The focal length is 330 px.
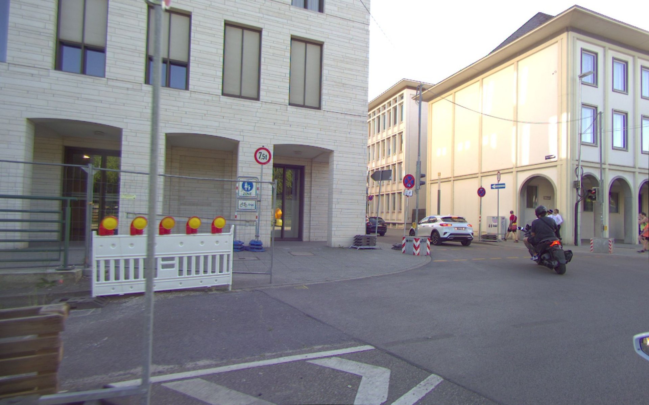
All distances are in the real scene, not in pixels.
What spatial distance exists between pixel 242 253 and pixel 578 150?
18584 mm

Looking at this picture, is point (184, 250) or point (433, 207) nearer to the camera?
point (184, 250)

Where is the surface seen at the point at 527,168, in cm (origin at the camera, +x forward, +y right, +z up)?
(1976, 1189, 208)

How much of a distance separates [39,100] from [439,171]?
81.3 ft

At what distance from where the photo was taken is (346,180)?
43.3 feet

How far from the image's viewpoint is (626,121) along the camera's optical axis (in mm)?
19659

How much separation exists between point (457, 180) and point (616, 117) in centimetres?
962

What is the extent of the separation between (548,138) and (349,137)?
12.7 meters

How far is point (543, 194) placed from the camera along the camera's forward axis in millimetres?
21856

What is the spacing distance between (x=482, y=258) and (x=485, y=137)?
15.1 m

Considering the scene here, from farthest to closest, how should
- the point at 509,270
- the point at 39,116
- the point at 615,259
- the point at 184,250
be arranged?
the point at 615,259, the point at 39,116, the point at 509,270, the point at 184,250

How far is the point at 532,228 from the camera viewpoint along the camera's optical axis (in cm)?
877

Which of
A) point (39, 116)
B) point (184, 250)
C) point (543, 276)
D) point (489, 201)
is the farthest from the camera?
point (489, 201)

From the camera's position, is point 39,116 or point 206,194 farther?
point 206,194

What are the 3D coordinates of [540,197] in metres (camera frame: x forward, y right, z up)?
(21.73, 13.95, 0.46)

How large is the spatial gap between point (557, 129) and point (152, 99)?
2118cm

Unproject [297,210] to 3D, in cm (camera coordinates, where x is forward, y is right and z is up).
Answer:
(1580, -140, -26)

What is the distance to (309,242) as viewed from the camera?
1356cm

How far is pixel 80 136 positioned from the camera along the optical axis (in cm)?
1245

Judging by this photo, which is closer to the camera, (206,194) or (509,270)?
(509,270)

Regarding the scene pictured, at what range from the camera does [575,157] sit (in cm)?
1749

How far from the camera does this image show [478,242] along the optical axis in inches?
673

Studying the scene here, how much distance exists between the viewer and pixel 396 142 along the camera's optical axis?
37.4 m
